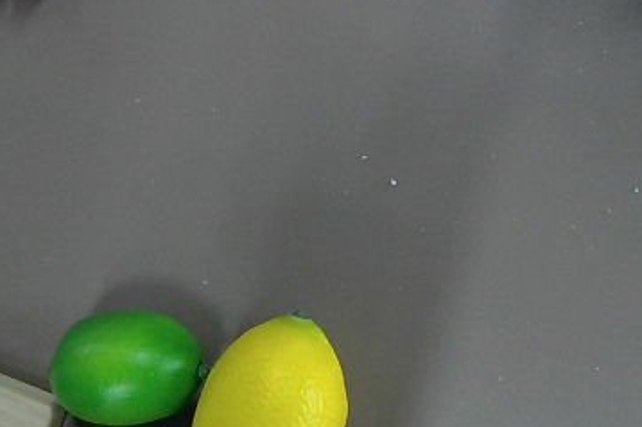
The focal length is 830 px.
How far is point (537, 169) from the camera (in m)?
0.410
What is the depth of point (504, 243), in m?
0.408
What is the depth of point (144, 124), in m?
0.432
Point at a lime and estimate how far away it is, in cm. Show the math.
Location: (124, 365)
Edges: (51, 368), (203, 368)
Size in the image = 203 - 51 = 152 px
True size ≈ 6.8 cm
Depth = focal length * true size / size in the image = 830 * 6.8 / 152 = 37.1 cm
